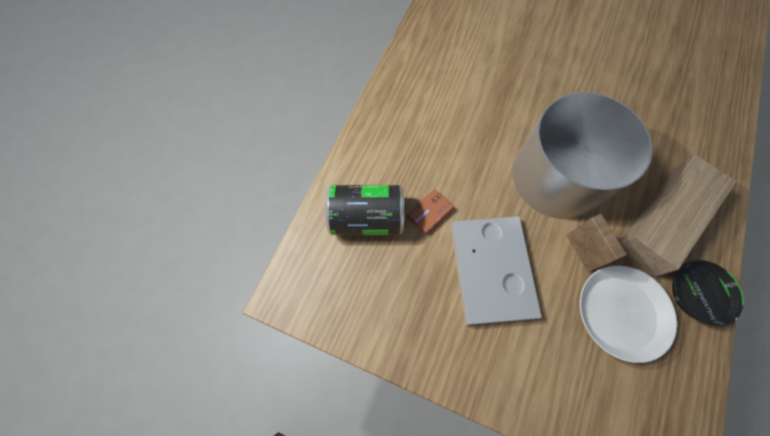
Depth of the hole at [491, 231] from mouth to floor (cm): 0.8
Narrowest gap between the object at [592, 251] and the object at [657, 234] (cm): 4.1
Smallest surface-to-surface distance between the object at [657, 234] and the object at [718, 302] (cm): 1.6
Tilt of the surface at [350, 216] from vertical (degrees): 54
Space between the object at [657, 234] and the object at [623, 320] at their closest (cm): 1.4
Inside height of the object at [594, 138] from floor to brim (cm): 11.3
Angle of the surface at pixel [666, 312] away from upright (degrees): 40
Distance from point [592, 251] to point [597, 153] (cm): 18.1
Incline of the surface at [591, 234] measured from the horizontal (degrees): 90
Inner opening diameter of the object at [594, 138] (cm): 14.8
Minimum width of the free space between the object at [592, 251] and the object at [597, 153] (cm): 1.9
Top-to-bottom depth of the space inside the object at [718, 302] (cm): 1.3
